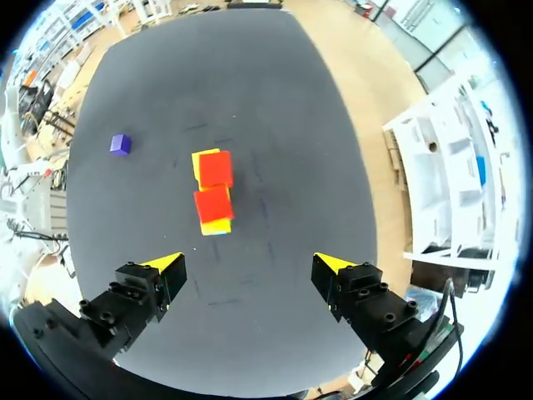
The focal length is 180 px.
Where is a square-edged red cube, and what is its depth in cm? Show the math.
Pixel: (213, 203)
Edge pixels: (196, 209), (230, 201)
Apparent size = sqrt((230 - 196)^2 + (209 - 201)^2) = 35 px
Physical size: about 3.1 cm
Depth = focal length * physical size / apparent size = 180 * 3.1 / 35 = 15.9 cm
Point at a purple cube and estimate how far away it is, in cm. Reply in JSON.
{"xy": [121, 143], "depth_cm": 23.6}
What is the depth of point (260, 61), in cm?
31.0
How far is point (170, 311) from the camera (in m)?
0.24
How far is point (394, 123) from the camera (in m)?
1.01
